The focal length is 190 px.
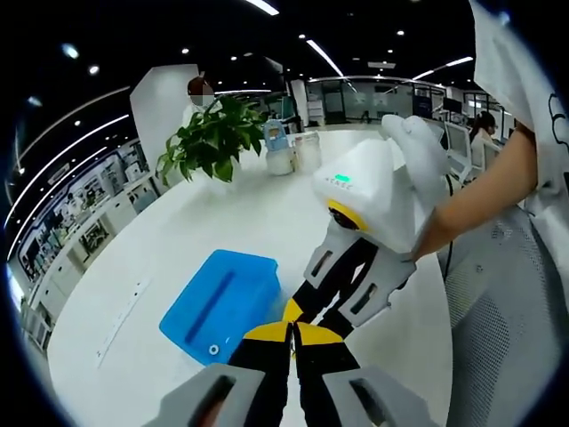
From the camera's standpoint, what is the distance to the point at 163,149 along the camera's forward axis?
2.23m

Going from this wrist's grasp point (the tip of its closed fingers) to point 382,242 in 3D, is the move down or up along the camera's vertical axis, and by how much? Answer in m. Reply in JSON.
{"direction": "up", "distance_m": 0.050}

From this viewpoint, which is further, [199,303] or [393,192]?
[199,303]

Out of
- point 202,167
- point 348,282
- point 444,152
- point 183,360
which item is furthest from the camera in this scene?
point 202,167

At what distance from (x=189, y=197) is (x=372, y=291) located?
79.5 cm

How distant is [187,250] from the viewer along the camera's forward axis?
1.364 feet

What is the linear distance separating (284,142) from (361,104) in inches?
209.95

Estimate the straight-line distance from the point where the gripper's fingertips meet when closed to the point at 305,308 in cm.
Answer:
4.5

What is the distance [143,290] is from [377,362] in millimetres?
484

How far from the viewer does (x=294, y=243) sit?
370 millimetres

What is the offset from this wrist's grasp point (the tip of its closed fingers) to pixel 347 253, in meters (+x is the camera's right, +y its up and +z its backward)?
(0.041, 0.037, -0.032)

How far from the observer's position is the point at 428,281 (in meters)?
0.23

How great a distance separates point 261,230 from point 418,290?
1.107 ft

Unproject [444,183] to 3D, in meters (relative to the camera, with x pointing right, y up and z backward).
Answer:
(0.080, 0.023, -0.072)

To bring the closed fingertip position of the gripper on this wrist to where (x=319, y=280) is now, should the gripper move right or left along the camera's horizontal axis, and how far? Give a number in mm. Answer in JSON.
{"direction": "right", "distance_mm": 20}

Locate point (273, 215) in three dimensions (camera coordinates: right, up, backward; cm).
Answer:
(-4.8, 2.9, -46.3)

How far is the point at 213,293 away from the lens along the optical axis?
0.28 meters

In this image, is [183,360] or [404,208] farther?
[183,360]

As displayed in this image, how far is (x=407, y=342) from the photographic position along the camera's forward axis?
173mm

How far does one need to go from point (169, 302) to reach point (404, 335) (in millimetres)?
406

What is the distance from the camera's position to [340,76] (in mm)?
3931

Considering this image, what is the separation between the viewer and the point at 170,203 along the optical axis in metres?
0.72

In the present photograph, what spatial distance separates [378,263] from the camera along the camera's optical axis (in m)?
0.12

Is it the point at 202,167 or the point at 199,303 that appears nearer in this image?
the point at 199,303

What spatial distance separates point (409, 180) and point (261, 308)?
8.89 inches

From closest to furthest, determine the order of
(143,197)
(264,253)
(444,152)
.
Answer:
1. (444,152)
2. (264,253)
3. (143,197)

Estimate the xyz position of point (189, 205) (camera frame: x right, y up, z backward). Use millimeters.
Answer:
(-393, 82, -636)
